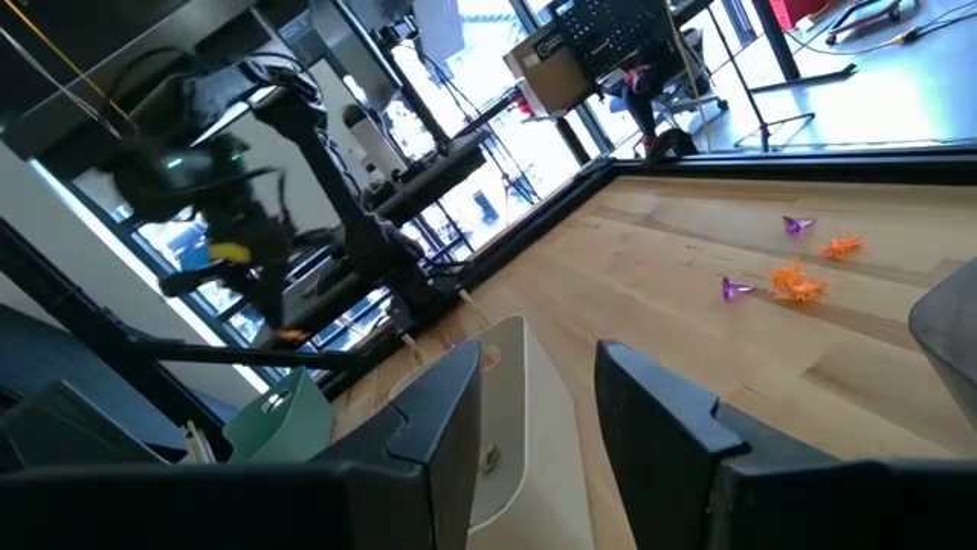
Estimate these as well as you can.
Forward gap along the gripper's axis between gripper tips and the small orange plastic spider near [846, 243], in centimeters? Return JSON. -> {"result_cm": 24.2}
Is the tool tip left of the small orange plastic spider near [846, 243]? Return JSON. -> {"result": true}
